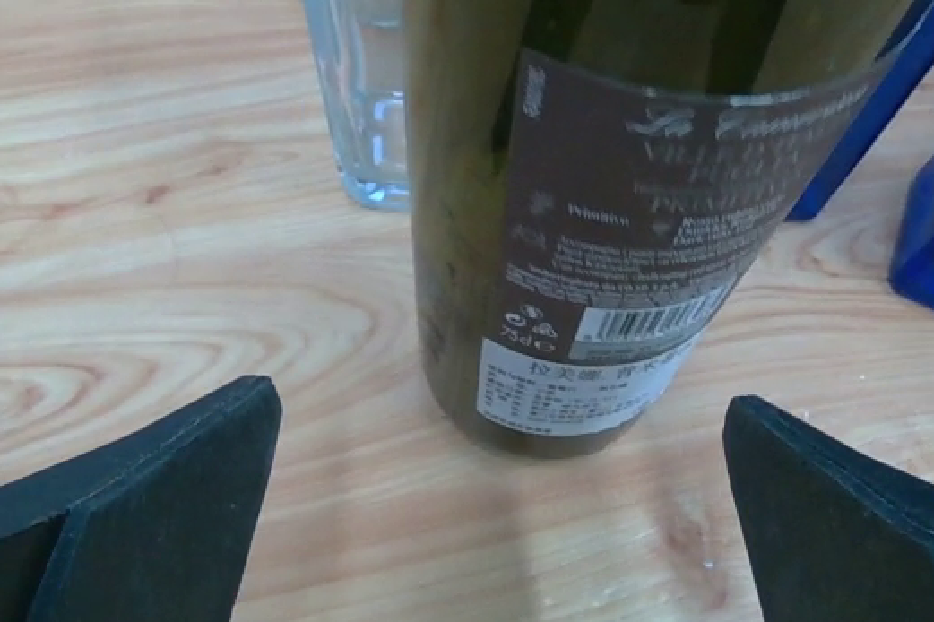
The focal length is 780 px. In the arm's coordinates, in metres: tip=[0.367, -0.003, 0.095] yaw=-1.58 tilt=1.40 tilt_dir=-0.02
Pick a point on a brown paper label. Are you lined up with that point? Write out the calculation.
Brown paper label: at (592, 140)
Going straight down, the gripper lands at: (489, 520)
Gap right in the picture ≈ 0.009 m
Gap up in the picture ≈ 0.009 m
Picture right, in the arm's axes = (cos(yaw), sin(yaw)) = (cos(-1.58), sin(-1.58)) = (-0.009, -1.000)
Picture up, in the arm's axes = (-sin(yaw), cos(yaw)) = (1.000, -0.009)
Move = gap right × picture right + gap up × picture up = 0.009 × (-0.009, -1.000) + 0.009 × (1.000, -0.009) = (0.009, -0.009) m
Goal = tip + move = (0.367, -0.003) + (0.009, -0.009) = (0.376, -0.012) m
Distance to move = √(0.009² + (-0.009)²) = 0.013 m
Lined up (within 0.02 m)? 0.013 < 0.02, so yes
